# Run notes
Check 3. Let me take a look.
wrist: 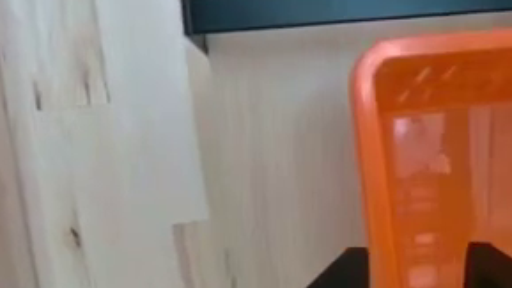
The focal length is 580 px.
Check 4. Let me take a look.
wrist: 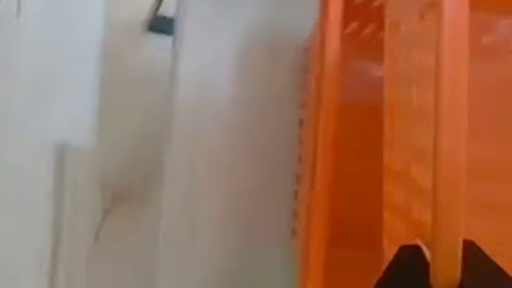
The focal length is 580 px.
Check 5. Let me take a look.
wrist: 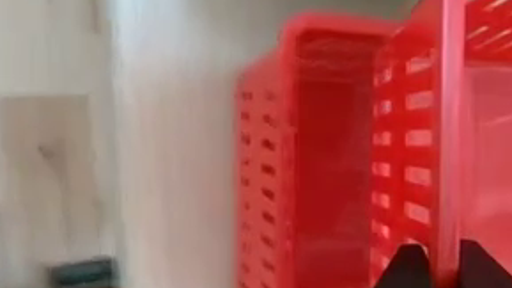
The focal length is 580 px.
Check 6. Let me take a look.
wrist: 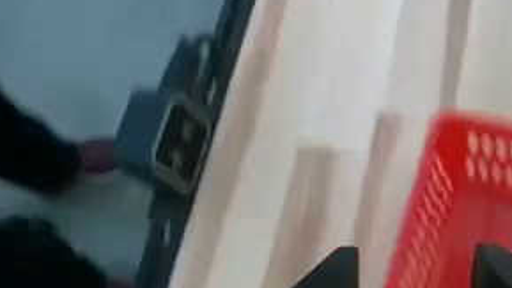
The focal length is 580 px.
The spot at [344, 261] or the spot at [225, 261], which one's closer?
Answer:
It's the spot at [344, 261].
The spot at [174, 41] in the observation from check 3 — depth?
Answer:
33.9 cm.
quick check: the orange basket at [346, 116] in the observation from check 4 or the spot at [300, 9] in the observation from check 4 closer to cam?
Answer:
the orange basket at [346, 116] in the observation from check 4
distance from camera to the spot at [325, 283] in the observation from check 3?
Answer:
Roughly 8.5 cm.
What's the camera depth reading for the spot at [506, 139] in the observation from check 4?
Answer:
Roughly 15.5 cm.
